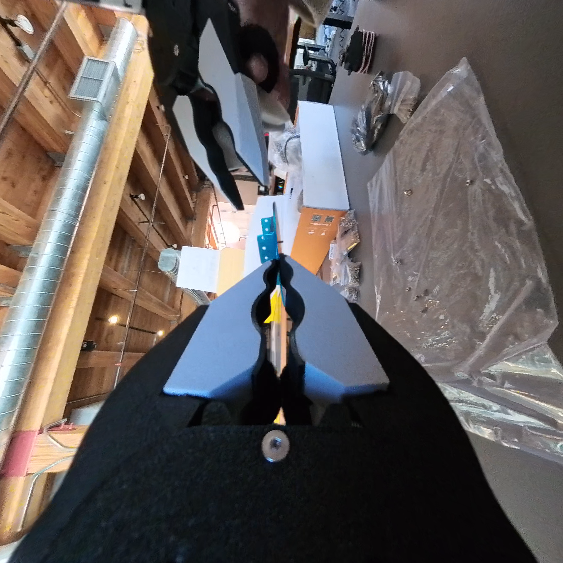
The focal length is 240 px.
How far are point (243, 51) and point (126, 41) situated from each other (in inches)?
188.99

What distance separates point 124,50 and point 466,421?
487.9cm

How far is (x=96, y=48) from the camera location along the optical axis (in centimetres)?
349.3

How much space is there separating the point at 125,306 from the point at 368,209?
540.8cm

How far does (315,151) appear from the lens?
0.485 metres

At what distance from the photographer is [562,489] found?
0.122 meters

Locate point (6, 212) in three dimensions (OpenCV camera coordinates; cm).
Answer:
(-246.0, -62.0, 211.1)

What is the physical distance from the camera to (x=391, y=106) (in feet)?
0.955

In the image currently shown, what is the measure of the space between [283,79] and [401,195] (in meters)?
0.174

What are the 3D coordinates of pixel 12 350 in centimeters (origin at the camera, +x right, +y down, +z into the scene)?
(-219.5, 56.2, 192.9)

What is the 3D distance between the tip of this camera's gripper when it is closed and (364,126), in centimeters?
28.3

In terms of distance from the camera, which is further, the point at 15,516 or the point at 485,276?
the point at 15,516

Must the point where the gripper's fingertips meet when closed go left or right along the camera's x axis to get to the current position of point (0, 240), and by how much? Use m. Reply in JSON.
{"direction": "left", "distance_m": 2.804}

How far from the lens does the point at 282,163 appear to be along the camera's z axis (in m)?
0.618

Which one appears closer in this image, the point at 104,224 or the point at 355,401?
the point at 355,401

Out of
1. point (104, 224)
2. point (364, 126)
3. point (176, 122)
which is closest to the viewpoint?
point (176, 122)

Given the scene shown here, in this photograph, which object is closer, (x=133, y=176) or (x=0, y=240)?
(x=0, y=240)

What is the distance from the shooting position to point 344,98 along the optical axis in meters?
0.492

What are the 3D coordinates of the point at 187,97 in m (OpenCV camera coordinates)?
(-0.070, -0.137, 0.176)

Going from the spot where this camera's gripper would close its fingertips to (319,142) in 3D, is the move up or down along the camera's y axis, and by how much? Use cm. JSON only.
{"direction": "up", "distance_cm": 27.8}

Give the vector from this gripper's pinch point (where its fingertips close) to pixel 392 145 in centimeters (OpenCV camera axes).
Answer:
(14.2, -15.9, 14.8)

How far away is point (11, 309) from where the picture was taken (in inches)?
79.27

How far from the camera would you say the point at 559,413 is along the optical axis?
0.125 m

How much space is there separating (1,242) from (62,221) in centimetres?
68.0

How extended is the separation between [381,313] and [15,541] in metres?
3.535

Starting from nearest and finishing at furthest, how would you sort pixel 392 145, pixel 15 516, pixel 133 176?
pixel 392 145, pixel 15 516, pixel 133 176

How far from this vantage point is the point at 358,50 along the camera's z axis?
35.8 centimetres
